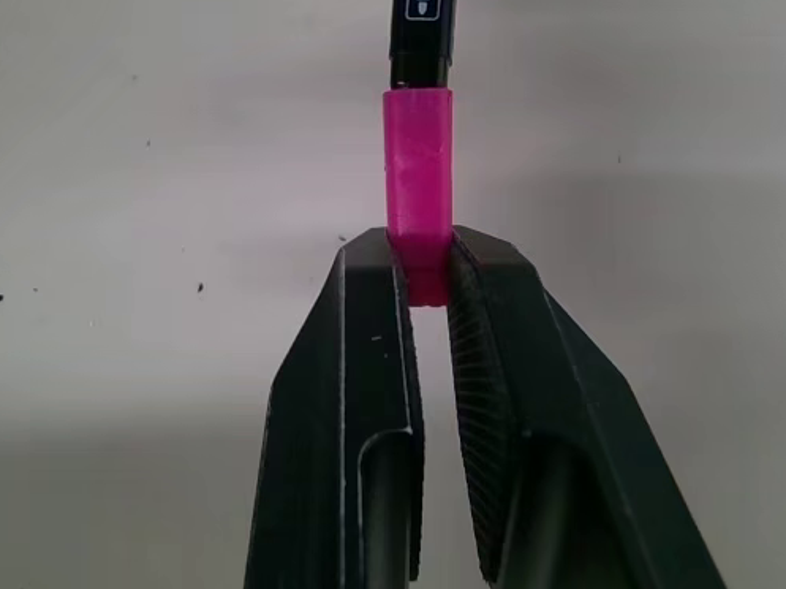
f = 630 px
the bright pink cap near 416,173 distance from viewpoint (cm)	9.4
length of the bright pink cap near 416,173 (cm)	3.3
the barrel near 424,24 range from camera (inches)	3.8
